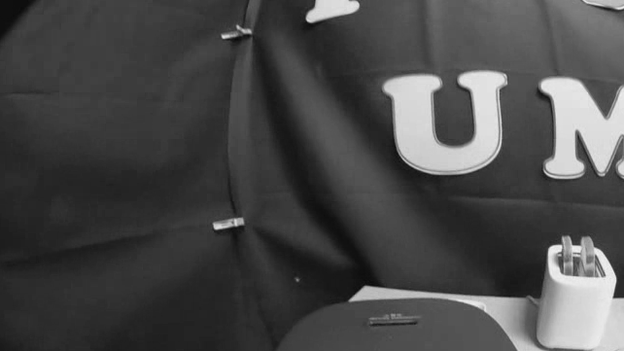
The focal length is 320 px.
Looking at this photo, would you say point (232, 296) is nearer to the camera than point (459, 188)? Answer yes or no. No.
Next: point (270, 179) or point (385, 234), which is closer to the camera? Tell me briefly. point (385, 234)
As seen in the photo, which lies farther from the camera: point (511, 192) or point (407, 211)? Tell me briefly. Point (407, 211), I'd say.
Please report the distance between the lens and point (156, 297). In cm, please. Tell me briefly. About 71.1 centimetres.
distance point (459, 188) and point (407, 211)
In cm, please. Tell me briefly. Somewhere around 15.3 centimetres.
